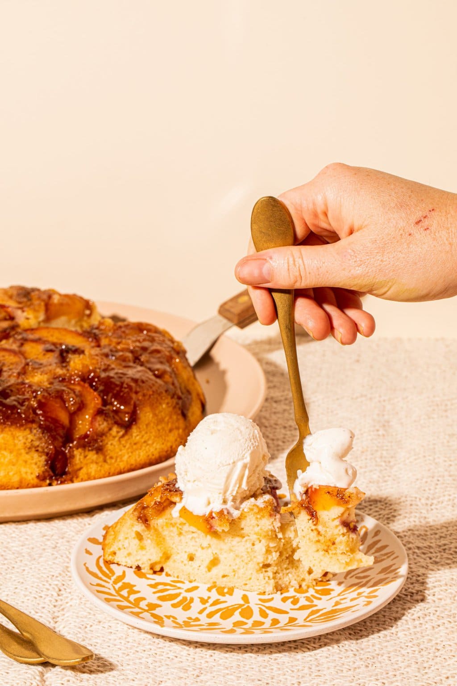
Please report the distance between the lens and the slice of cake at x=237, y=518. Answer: Close to 59.7 centimeters.
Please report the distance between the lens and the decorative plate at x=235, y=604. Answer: Close to 58.4 centimeters.
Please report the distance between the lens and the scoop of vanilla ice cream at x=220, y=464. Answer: Close to 59.2 centimeters.
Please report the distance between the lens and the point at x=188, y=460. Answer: Close to 60.3 centimeters.
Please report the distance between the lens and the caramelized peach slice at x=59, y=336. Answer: Close to 78.7 centimeters.
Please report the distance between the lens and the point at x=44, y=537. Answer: Close to 66.9 centimeters.
